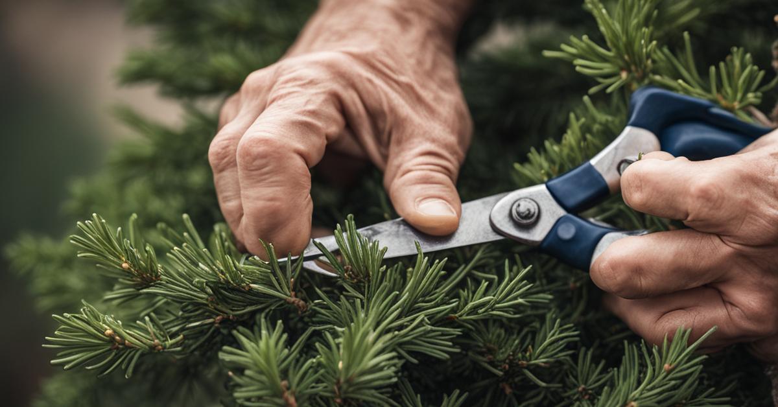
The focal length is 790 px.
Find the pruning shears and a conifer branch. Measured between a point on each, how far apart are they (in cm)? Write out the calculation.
Pruning shears: pixel (574, 187), depth ≈ 30.5 cm
Conifer branch: pixel (107, 341), depth ≈ 26.6 cm
Difference in the image plane ≈ 17.3 cm
Depth difference = 30.5 − 26.6 = 3.9 cm
Distance = √(difference in the image plane² + depth difference²) = √(17.3² + 3.9²) = 17.7 cm
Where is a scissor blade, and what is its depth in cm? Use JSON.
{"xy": [408, 236], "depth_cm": 30.3}
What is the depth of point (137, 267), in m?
0.276
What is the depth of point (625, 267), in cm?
27.7
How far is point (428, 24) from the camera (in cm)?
39.7
